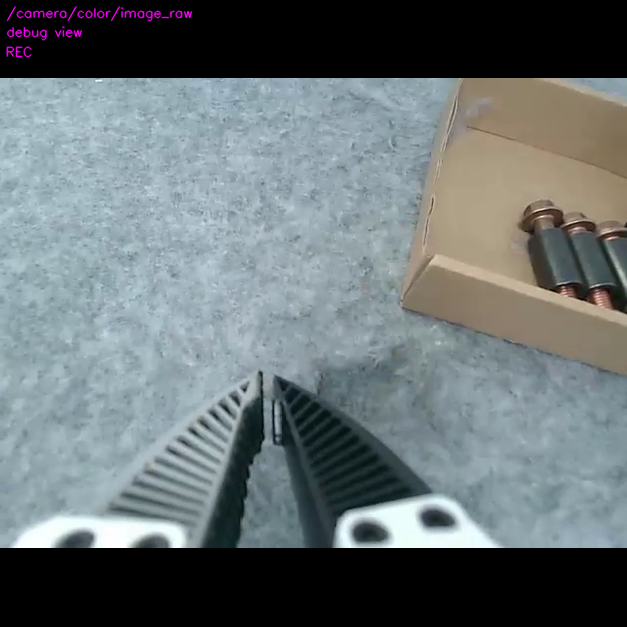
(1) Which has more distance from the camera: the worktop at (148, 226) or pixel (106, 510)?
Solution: The worktop at (148, 226), by depth.
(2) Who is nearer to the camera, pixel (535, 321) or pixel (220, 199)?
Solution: That would be pixel (535, 321).
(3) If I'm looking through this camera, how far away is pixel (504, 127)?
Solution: The camera is 26.3 centimeters from pixel (504, 127).
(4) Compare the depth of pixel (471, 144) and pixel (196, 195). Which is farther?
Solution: Pixel (471, 144).
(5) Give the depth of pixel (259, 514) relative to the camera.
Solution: I'd estimate 15.4 centimeters.
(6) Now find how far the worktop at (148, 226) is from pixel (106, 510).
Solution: Just about 14.8 centimeters.
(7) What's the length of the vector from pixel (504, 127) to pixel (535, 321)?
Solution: Estimated: 14.2 centimeters.
